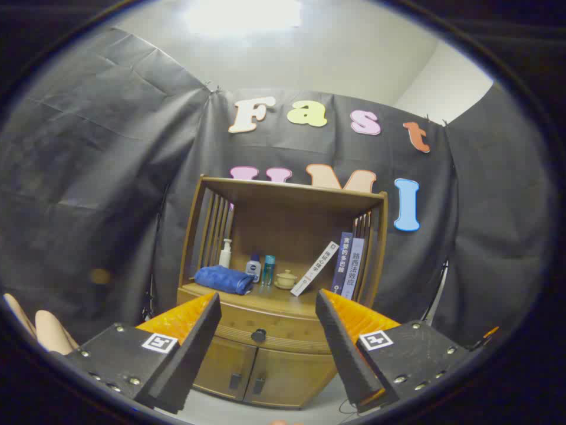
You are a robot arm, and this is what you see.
i need the depth for the little lidded cup @ 286,278
Tell me briefly.
=> The little lidded cup @ 286,278 sits about 67 cm away.
i need the depth for the folded blue towel @ 223,278
Tell me briefly.
=> The folded blue towel @ 223,278 sits about 53 cm away.
i need the depth for the white pump bottle @ 224,253
Tell me briefly.
=> The white pump bottle @ 224,253 sits about 73 cm away.
i need the depth for the countertop @ 266,297
Tell me briefly.
=> The countertop @ 266,297 sits about 55 cm away.
i need the depth for the surface at 209,84
Tell me briefly.
=> The surface at 209,84 sits about 114 cm away.
i need the depth for the surface at 258,323
Tell me briefly.
=> The surface at 258,323 sits about 42 cm away.
Checking: how far is the small wooden cabinet @ 266,353 from my camera right now? Tell me briefly.
=> Its depth is about 38 cm.
how far the wooden top board @ 295,192 from the folded blue towel @ 223,278
Tell me briefly.
=> Straight line: 36 cm.
